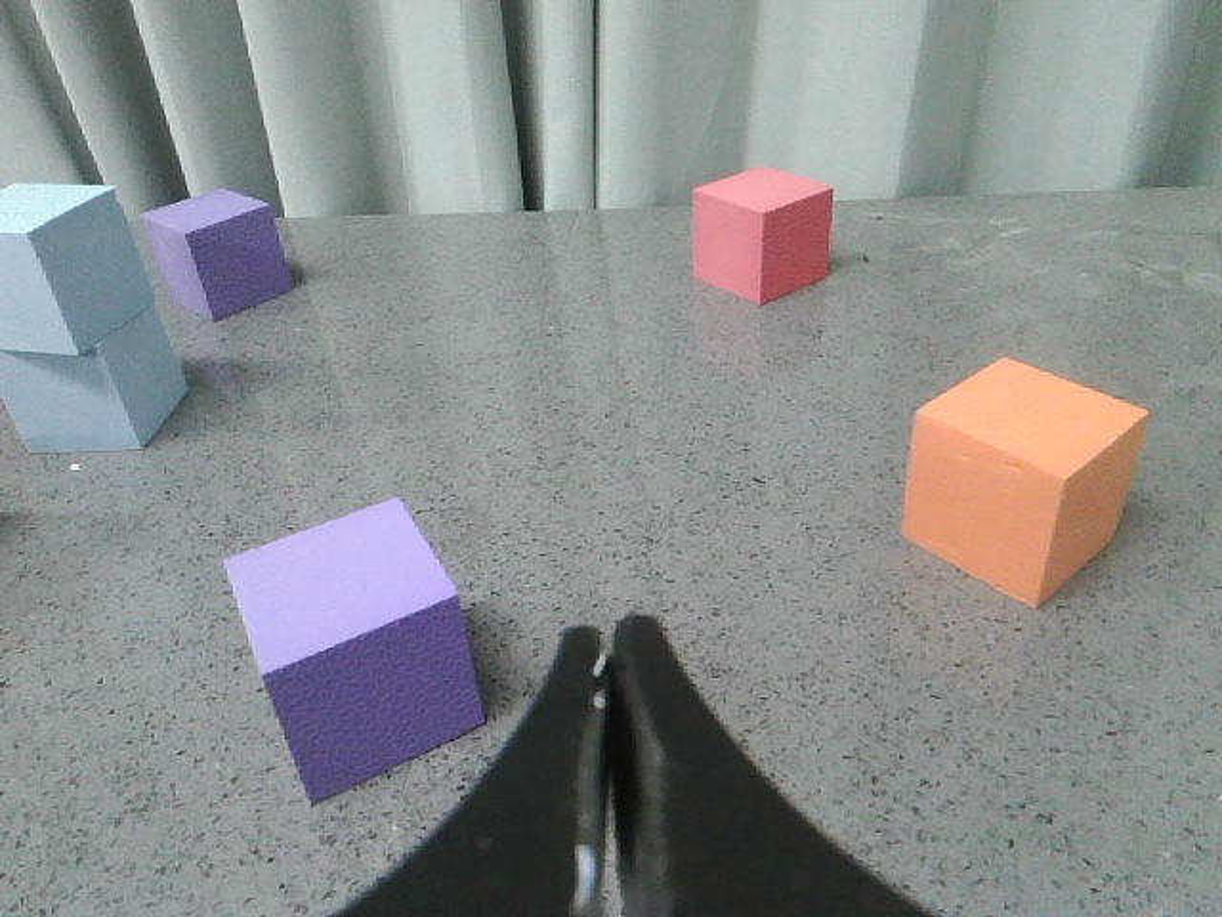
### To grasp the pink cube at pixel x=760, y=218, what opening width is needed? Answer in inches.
Approximately 3.3 in.

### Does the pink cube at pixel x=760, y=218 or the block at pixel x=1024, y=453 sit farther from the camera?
The pink cube.

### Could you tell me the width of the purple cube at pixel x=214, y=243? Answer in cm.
Approximately 7.8 cm.

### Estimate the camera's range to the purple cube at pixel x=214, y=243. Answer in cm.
Approximately 58.8 cm.

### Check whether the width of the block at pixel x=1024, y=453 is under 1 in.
No.

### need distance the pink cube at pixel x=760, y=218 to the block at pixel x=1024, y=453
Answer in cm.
Approximately 26.0 cm.

